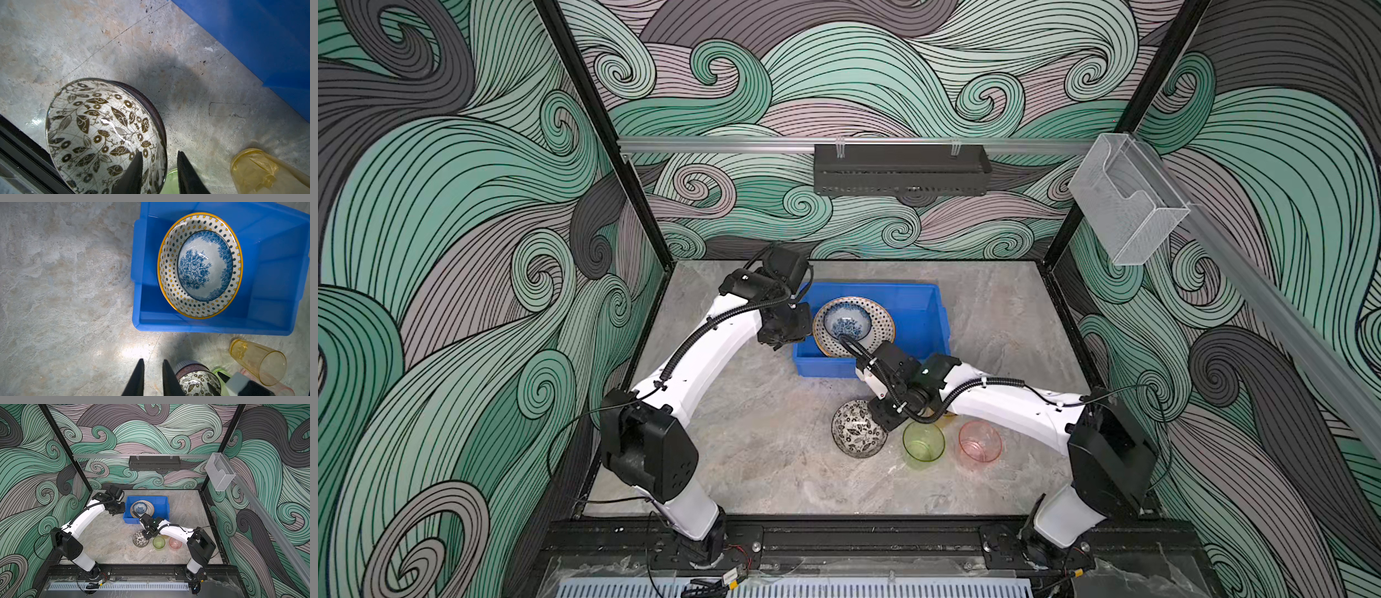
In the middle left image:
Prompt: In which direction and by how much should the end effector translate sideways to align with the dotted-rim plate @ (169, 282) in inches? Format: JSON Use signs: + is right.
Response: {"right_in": 1.5}

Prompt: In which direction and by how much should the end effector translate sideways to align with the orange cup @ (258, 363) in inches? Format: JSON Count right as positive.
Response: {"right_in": 9.8}

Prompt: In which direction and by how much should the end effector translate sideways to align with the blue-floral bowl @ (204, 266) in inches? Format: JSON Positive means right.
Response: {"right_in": 4.6}

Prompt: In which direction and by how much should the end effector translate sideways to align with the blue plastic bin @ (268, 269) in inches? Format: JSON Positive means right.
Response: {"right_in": 12.3}

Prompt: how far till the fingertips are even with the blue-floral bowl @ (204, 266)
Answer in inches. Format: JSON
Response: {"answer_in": 7.3}

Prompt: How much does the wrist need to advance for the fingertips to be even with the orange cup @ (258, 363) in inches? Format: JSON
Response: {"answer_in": 4.0}

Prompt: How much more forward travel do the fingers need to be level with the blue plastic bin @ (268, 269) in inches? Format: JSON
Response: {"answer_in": 9.1}

